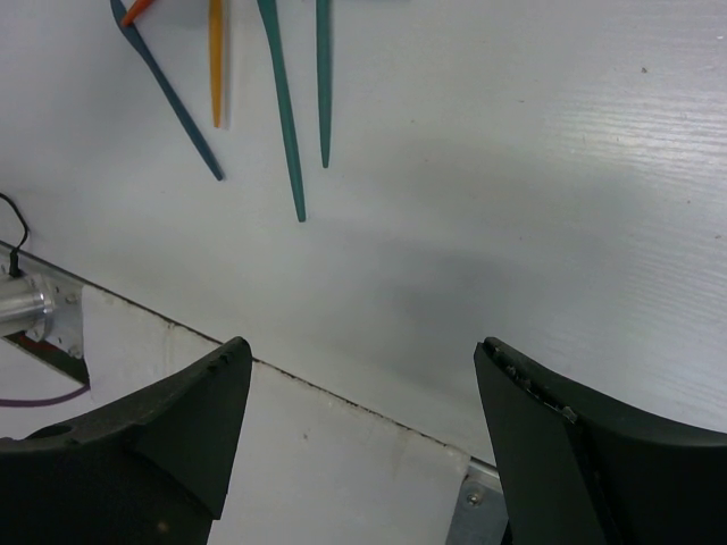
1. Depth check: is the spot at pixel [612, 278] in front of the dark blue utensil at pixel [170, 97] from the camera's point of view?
yes
